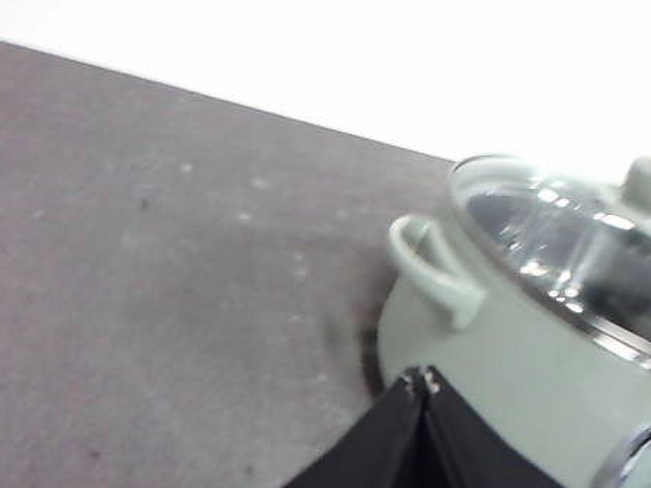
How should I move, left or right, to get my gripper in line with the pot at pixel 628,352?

Right.

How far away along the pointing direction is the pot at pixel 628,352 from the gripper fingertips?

5.9 in.

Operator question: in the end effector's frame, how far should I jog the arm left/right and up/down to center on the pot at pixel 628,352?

3.7 in to the right; 2.9 in down.

